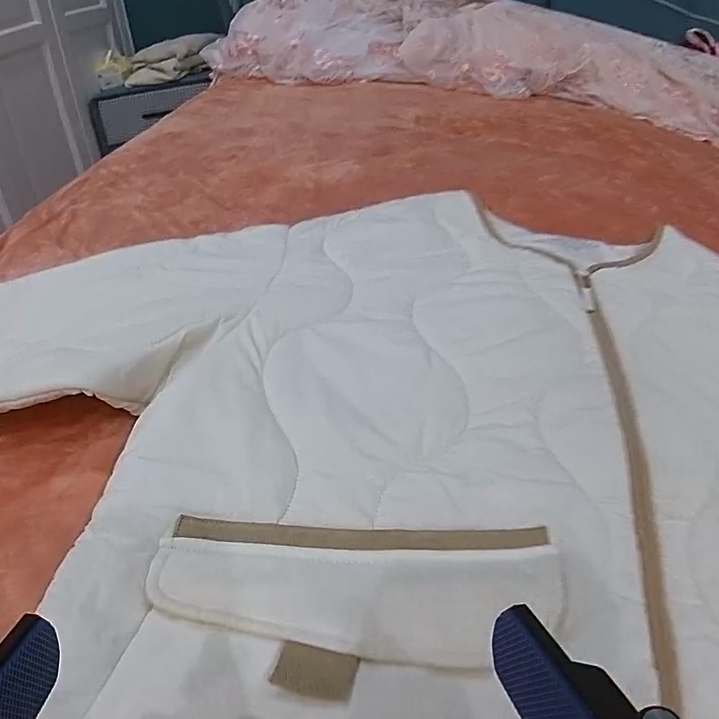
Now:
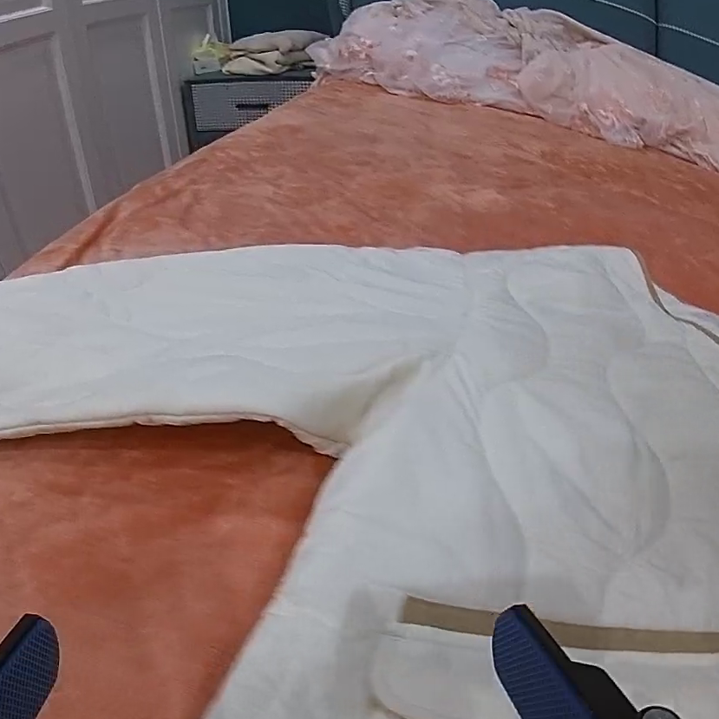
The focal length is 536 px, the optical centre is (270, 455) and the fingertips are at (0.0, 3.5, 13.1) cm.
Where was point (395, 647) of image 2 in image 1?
[167, 557]
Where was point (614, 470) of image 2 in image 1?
[404, 390]
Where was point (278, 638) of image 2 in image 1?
[81, 560]
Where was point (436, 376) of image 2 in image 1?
[229, 335]
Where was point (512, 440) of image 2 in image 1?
[293, 378]
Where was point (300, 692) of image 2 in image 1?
[92, 600]
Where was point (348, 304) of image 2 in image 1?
[165, 289]
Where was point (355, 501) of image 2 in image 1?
[145, 447]
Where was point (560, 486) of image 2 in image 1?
[341, 411]
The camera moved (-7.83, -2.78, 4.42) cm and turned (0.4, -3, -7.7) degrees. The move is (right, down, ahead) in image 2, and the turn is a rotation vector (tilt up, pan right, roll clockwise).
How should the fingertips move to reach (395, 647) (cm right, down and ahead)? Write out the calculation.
In image 1: (167, 557)
Lens distortion: significant, but it mostly cancels in the depth
Without the rotation = (167, 557) rotated by (-0.4, 3, 7.7) degrees = (183, 547)
Parallax in x = 183 - 395 = -212 px
Pixels from centre = 183 - 270 = -87 px
Depth = (focal length * move right - pixels from centre * move ahead) / parallax = (536 * (-7.83) - (-87) * 4.42) / (-212) = (-4196.88 - (-384.54)) / (-212) = -3812.34 / (-212) = 18.0 cm
Right of the camera: about 4.5 cm
Down from the camera: about 6.9 cm
Offset = (right, down, depth) - fingertips = (4.5, 6.9, 18.0) - (0.0, 3.5, 13.1) = (4.5, 3.4, 4.9) cm
Between the fingers? no
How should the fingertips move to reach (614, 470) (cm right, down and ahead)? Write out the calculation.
In image 1: (404, 390)
Lens distortion: too large to triangulate
Depth by eye: about 21.4 cm
Right of the camera: about 16.2 cm
Down from the camera: about 0.7 cm
Offset = (right, down, depth) - fingertips = (16.2, 0.7, 21.4) - (0.0, 3.5, 13.1) = (16.2, -2.8, 8.3) cm
Between the fingers? no
